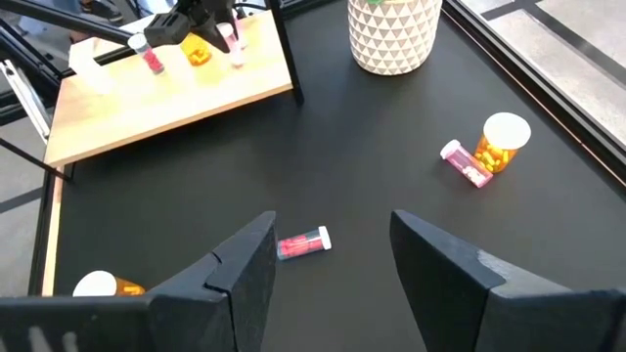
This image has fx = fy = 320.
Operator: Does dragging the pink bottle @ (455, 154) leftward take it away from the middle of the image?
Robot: no
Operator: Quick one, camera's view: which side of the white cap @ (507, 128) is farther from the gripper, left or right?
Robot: right
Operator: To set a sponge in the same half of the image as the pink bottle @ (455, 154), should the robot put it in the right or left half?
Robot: right
